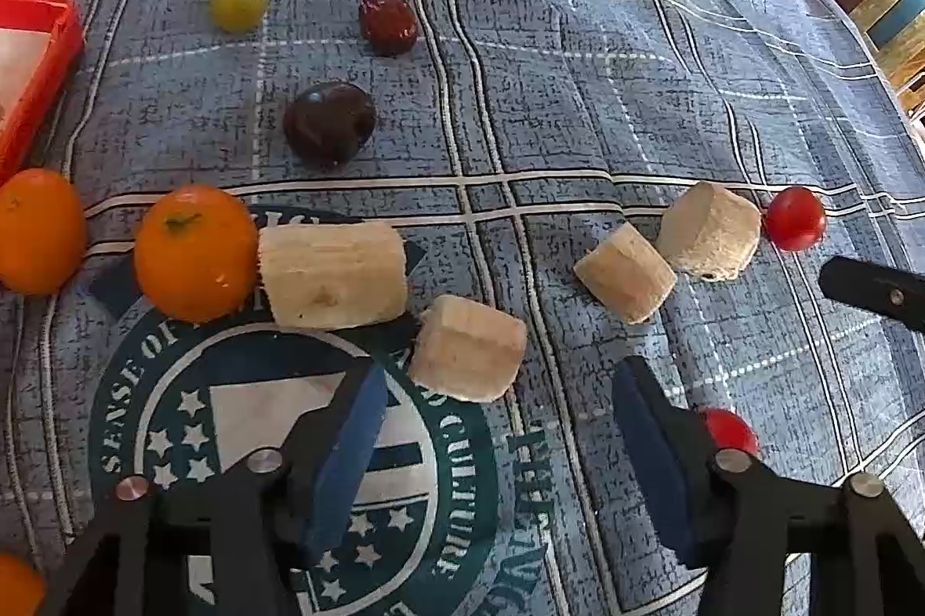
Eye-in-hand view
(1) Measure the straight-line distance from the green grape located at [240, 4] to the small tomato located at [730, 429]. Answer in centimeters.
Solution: Approx. 22.7 cm
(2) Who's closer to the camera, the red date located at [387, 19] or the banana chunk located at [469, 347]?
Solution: The banana chunk
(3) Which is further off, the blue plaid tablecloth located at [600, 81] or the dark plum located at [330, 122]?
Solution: The blue plaid tablecloth
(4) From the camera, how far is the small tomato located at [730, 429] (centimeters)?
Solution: Approx. 13.0 cm
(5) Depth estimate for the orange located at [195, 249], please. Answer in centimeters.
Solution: Approx. 9.8 cm
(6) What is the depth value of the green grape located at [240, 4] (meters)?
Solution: Approx. 0.149 m
